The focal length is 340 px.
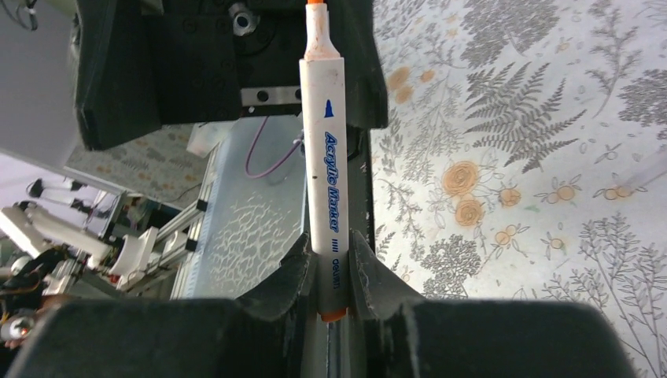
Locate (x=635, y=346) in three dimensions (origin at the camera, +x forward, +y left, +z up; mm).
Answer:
(209, -186, -95)

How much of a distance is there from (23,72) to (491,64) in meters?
2.46

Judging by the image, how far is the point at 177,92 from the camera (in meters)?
0.17

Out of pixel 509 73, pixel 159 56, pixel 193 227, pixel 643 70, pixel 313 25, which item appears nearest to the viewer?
pixel 313 25

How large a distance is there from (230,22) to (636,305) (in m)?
0.29

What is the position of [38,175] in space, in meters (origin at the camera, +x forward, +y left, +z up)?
(2.646, 2.350, 0.139)

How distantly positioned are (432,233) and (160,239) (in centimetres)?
86.3

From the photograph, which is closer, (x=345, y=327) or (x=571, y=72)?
(x=571, y=72)

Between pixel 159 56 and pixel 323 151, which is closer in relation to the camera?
pixel 323 151

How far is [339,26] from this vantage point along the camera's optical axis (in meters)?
0.13

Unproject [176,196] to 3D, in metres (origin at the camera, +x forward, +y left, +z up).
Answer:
(2.241, 1.060, -0.024)

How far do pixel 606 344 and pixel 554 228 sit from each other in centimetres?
28.1

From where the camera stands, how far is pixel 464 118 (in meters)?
0.38

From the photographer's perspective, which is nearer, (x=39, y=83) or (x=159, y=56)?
(x=159, y=56)

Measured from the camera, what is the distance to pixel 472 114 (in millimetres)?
373

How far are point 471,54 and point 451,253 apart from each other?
250 mm

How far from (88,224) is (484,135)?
3.20 meters

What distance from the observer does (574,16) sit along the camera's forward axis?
0.33 metres

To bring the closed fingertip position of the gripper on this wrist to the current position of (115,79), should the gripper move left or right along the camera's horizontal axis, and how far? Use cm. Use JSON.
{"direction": "left", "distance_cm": 7.2}

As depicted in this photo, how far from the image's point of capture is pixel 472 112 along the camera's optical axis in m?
0.38

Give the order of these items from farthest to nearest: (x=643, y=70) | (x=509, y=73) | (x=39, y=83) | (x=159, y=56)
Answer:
(x=39, y=83) → (x=509, y=73) → (x=643, y=70) → (x=159, y=56)

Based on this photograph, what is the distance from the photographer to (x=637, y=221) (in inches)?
9.19

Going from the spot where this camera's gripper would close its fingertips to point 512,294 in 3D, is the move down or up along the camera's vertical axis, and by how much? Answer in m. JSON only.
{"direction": "down", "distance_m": 0.063}

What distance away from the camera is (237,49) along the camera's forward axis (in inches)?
6.88

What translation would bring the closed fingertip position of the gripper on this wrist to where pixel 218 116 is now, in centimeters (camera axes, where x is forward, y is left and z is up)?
(2.3, 6.0, 5.7)

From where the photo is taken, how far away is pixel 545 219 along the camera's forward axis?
0.28 m

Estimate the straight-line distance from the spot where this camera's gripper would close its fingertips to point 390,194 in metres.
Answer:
0.27
